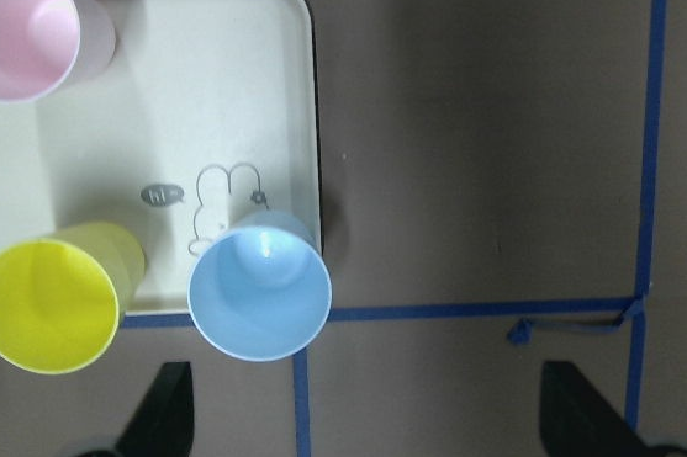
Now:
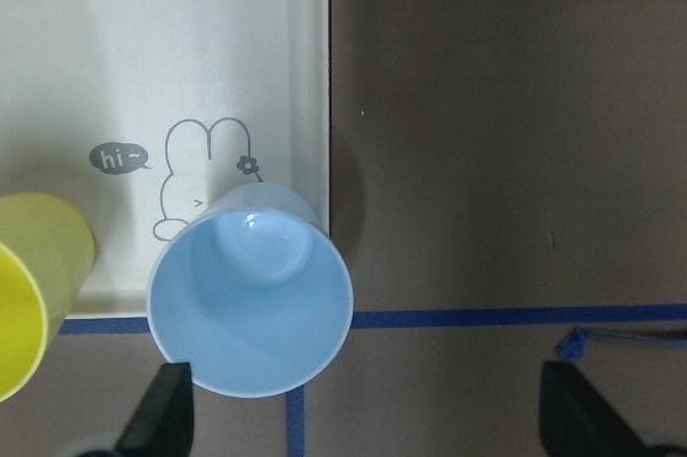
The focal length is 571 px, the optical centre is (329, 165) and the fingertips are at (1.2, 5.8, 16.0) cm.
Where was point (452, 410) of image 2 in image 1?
[426, 386]
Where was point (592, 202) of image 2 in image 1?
[528, 219]
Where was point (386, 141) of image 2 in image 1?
[363, 177]
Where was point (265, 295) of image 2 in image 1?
[273, 293]
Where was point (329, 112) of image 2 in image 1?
[318, 157]
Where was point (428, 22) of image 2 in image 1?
[390, 88]
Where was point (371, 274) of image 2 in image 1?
[357, 279]
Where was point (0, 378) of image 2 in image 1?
[82, 351]
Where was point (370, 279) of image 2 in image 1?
[356, 282]
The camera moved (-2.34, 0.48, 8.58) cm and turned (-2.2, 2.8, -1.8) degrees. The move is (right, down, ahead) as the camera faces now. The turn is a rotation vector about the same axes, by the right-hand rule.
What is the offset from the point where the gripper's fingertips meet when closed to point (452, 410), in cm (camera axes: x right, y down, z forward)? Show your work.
Same point in image 1: (426, 386)
Lens distortion: small
Corrected for the turn = (426, 386) rotated by (2.2, -2.8, 1.8) degrees = (390, 362)
Shift in x = 390 - 452 = -62 px
Pixels from centre = 390 - 329 = 61 px
Depth = (focal length · move right - pixels from centre · move ahead) / shift = (571 · (-2.34) - 61 · 8.58) / (-62) = (-1336.14 - 523.38) / (-62) = -1859.52 / (-62) = 30.0 cm
Right of the camera = (x - centre x) · depth / focal length = (452 - 329) · 30.0 / 571 = 6.5 cm
Down from the camera = (y - centre y) · depth / focal length = (410 - 165) · 30.0 / 571 = 12.9 cm
Offset = (right, down, depth) - fingertips = (6.5, 12.9, 30.0) - (1.2, 5.8, 16.0) = (5.3, 7.1, 14.0) cm
Between the fingers? no
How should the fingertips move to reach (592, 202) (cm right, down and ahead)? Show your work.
Same point in image 1: (528, 219)
Lens distortion: small
Corrected for the turn = (528, 219) rotated by (2.2, -2.8, 1.8) degrees = (495, 202)
Shift in x = 495 - 592 = -97 px
Pixels from centre = 495 - 329 = 166 px
Depth = (focal length · move right - pixels from centre · move ahead) / shift = (571 · (-2.34) - 166 · 8.58) / (-97) = (-1336.14 - 1424.28) / (-97) = -2760.42 / (-97) = 28.5 cm
Right of the camera = (x - centre x) · depth / focal length = (592 - 329) · 28.5 / 571 = 13.1 cm
Down from the camera = (y - centre y) · depth / focal length = (202 - 165) · 28.5 / 571 = 1.8 cm
Offset = (right, down, depth) - fingertips = (13.1, 1.8, 28.5) - (1.2, 5.8, 16.0) = (11.9, -4.0, 12.5) cm
Between the fingers? no
